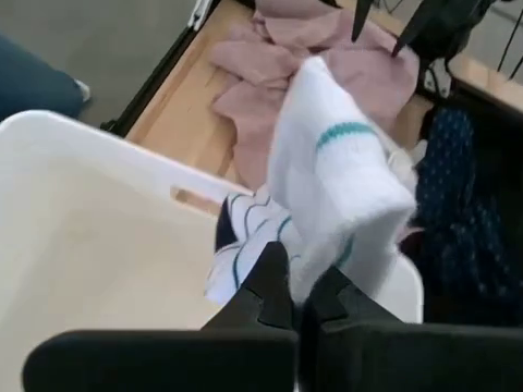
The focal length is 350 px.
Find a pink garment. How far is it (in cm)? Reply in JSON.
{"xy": [299, 28], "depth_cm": 56.1}
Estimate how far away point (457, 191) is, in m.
0.47
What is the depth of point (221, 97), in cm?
52.7
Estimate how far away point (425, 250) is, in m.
0.44
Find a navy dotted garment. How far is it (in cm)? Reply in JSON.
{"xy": [463, 265], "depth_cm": 41.8}
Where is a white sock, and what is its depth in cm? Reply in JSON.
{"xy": [350, 203], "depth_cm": 7.7}
